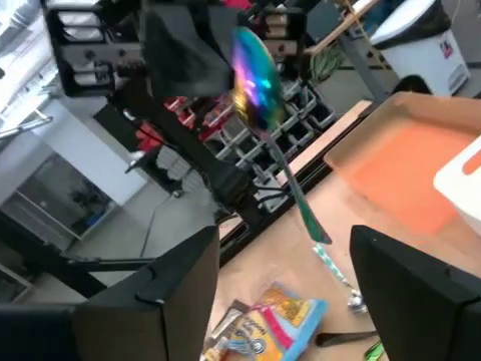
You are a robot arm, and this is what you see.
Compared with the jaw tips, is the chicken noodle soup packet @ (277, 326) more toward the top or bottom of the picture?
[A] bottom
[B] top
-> [A]
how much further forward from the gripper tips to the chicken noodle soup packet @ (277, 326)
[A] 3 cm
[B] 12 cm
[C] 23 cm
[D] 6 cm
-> [C]
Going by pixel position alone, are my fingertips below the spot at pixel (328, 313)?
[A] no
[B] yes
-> [A]
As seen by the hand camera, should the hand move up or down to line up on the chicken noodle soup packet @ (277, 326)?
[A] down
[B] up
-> [A]
